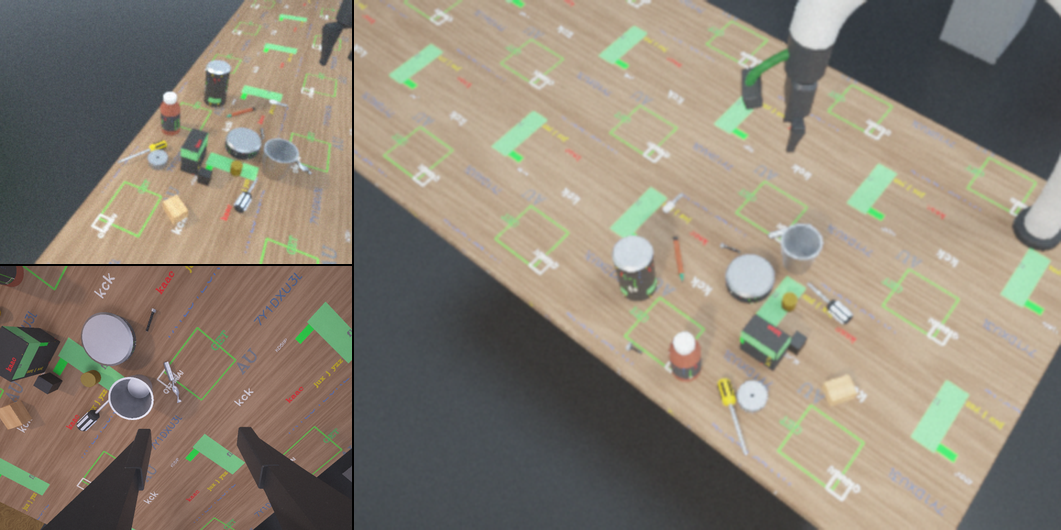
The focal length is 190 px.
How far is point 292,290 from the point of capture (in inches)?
12.51

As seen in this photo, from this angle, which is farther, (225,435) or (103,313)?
(225,435)

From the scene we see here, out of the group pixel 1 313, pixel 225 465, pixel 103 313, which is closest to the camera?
pixel 103 313

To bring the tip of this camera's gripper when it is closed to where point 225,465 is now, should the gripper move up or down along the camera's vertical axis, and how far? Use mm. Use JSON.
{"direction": "down", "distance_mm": 129}

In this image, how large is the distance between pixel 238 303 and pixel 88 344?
0.26 meters

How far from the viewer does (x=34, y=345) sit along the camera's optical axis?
0.919ft

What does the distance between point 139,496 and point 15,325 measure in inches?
16.90

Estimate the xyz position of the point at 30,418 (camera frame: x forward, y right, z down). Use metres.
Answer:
(0.384, -0.294, 0.042)

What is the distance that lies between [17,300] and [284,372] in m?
0.49

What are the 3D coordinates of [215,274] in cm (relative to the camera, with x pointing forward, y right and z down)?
(31.0, 6.4, -20.2)

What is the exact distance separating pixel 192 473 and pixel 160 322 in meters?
0.33

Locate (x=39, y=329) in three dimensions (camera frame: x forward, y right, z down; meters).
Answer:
(0.328, -0.236, -0.119)

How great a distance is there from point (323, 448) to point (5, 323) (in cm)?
67.1

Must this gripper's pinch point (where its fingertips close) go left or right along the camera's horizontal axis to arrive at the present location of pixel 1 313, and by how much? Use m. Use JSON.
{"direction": "left", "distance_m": 0.311}

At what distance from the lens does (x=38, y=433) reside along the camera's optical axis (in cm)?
39.8

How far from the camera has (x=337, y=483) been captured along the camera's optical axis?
1.56 m

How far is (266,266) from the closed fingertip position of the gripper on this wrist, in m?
0.33

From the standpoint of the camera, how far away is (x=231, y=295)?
12.59 inches

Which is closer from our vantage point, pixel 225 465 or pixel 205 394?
pixel 205 394

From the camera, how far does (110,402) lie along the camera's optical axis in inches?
11.76

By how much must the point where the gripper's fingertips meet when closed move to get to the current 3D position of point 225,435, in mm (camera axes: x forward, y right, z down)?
(288, 95, 56)

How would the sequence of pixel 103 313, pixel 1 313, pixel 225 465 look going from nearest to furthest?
pixel 103 313 → pixel 1 313 → pixel 225 465

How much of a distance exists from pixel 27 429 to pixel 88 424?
143mm

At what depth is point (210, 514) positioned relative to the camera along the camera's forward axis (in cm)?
47.2

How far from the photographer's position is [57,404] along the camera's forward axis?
379mm

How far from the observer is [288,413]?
38.8 centimetres

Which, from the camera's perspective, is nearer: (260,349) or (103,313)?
(103,313)
